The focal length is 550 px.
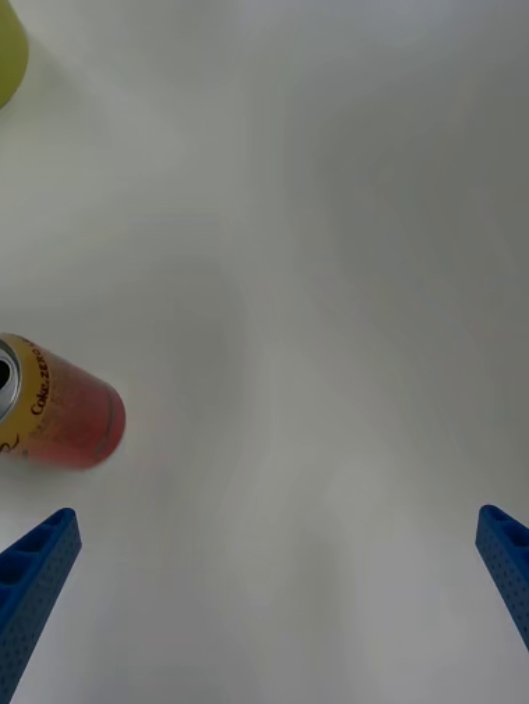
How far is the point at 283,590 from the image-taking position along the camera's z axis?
1.142 ft

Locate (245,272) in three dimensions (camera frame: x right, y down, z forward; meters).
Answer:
(-0.014, -0.061, 0.418)

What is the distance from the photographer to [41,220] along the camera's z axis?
0.461 m

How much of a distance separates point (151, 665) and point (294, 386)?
0.205m

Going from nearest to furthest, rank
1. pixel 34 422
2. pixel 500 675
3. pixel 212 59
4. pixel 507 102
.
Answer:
1. pixel 34 422
2. pixel 500 675
3. pixel 507 102
4. pixel 212 59

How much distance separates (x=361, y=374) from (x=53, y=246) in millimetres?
269

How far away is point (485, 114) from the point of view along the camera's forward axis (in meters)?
0.430

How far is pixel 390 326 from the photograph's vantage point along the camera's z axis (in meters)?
0.390

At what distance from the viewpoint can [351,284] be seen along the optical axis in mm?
403

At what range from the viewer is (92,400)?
0.339 meters

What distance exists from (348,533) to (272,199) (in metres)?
0.257

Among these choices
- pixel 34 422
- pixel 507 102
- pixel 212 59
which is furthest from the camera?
pixel 212 59

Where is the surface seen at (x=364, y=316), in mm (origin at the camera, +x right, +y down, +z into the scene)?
(72, -26, 395)

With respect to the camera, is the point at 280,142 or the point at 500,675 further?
the point at 280,142

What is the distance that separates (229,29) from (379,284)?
0.908 ft

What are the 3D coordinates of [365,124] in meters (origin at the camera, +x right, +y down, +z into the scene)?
(0.081, -0.183, 0.442)

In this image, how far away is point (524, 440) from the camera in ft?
1.164

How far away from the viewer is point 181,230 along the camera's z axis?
1.434ft

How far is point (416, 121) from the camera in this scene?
1.431 feet

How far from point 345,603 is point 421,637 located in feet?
0.164

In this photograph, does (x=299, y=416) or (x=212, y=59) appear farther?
(x=212, y=59)

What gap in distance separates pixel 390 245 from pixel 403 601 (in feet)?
0.814
